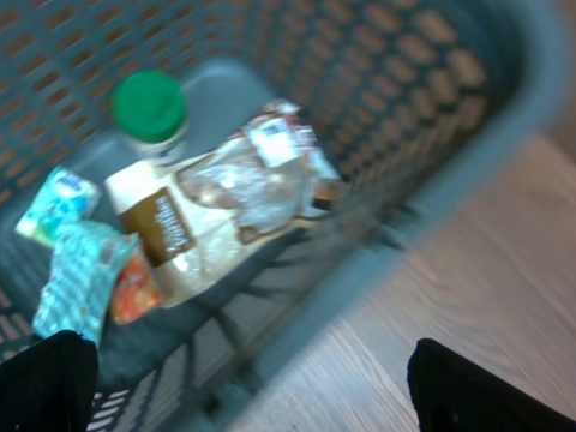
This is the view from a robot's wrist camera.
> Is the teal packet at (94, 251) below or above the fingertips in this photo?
The teal packet at (94, 251) appears above the fingertips in the photo.
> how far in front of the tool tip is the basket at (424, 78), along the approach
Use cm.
Approximately 23.1 centimetres.
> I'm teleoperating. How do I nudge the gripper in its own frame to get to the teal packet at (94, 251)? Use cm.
Move the gripper 14.4 centimetres left, 11.6 centimetres down and 24.1 centimetres forward.
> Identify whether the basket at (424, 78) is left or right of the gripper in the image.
Should be right.
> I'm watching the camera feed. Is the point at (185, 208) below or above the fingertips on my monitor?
The point at (185, 208) appears above the fingertips in the image.
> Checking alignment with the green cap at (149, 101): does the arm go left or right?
Left, no doubt.
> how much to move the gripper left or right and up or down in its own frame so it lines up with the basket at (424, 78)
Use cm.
In gripper coordinates, pointing the fingers straight at the basket at (424, 78) calls for a shift of 12.9 centimetres right and 3.8 centimetres up.
